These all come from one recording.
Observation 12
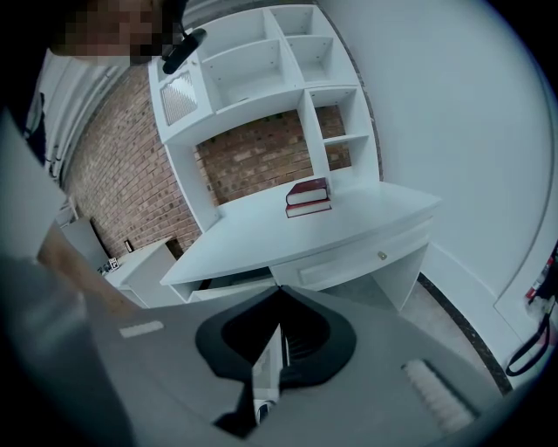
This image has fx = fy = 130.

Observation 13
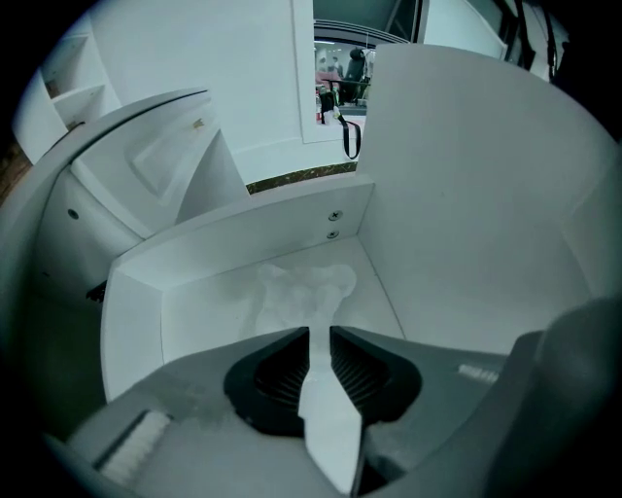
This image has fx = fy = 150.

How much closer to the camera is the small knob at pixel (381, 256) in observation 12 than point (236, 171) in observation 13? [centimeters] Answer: 29.7
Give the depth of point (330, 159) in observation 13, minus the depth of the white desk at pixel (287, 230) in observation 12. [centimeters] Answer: 58.6
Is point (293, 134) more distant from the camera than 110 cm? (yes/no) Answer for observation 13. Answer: no
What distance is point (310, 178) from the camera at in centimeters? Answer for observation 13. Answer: 111.5
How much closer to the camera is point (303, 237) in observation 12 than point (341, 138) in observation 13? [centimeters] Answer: 52.8
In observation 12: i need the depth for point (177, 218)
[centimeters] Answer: 93.1
